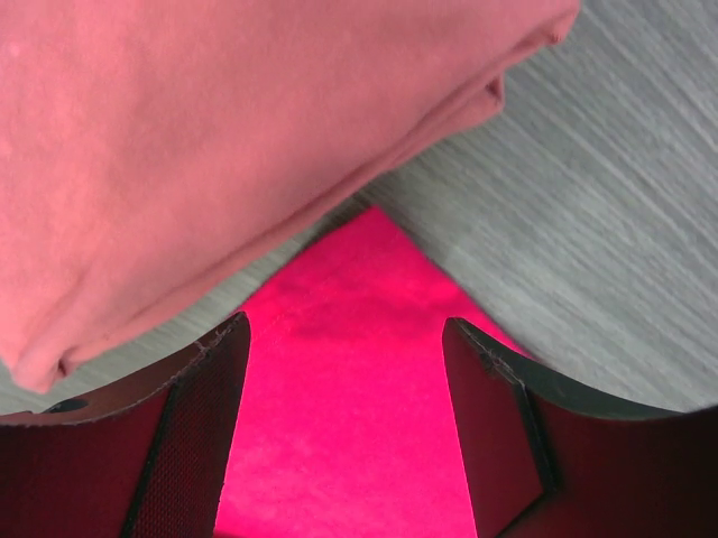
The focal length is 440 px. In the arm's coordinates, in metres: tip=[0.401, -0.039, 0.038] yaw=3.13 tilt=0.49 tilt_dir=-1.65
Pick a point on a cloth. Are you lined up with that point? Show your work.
Cloth: at (181, 133)
Going straight down, the gripper lands at: (348, 296)
Gap right in the image: about -0.045 m
Gap up in the image: about 0.062 m
Image right, in the arm's axes = (cos(yaw), sin(yaw)) = (cos(3.13), sin(3.13)) = (-1.000, 0.012)
Image up, in the arm's axes = (-sin(yaw), cos(yaw)) = (-0.012, -1.000)
Move = gap right * image right + gap up * image up = -0.045 * (-1.000, 0.012) + 0.062 * (-0.012, -1.000) = (0.044, -0.063) m
Goal = tip + move = (0.401, -0.039) + (0.044, -0.063) = (0.445, -0.102) m
Distance to move = sqrt(0.044^2 + (-0.063)^2) = 0.077 m
Lined up (within 0.02 m)? 0.077 >= 0.02, so no
